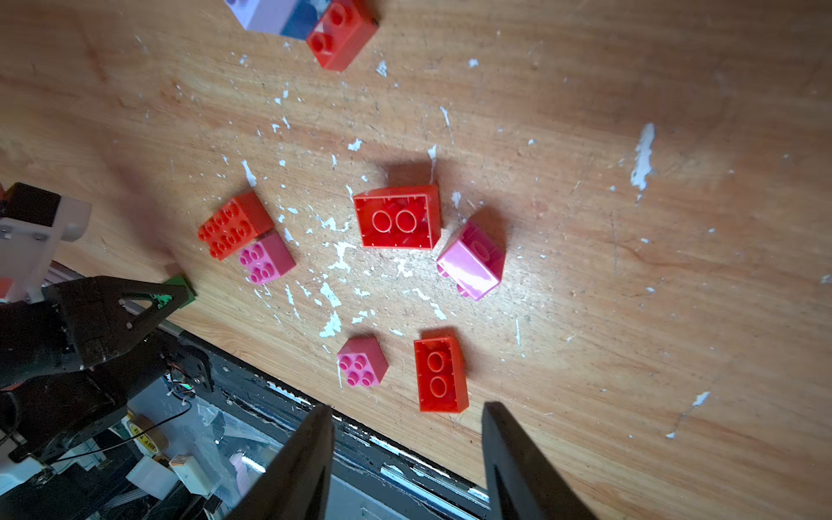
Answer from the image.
Would a coin placed midway between the lilac brick seen at (472,261) and the pink brick seen at (267,261) be on the left of the pink brick seen at (267,261) in the photo? no
Turn this photo 90° to the right: does the pink brick seen at (267,261) end up below or above the lilac brick seen at (472,261)? above
Someone says the pink brick seen at (267,261) is farther from the camera than the lilac brick seen at (472,261). Are they right? yes
